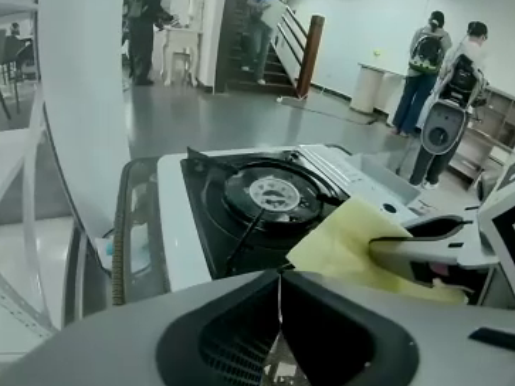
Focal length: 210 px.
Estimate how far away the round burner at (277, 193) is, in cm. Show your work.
Actual size ≈ 6.8 cm
Edge pixels: (248, 193), (298, 193)
Size in the image = 298 − 248 = 50 px
Distance from the camera = focal length × actual size / size in the image = 210 × 6.8 / 50 = 28.6 cm
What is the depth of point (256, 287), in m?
0.09
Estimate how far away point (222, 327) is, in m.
0.06
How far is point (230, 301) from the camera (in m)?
0.07
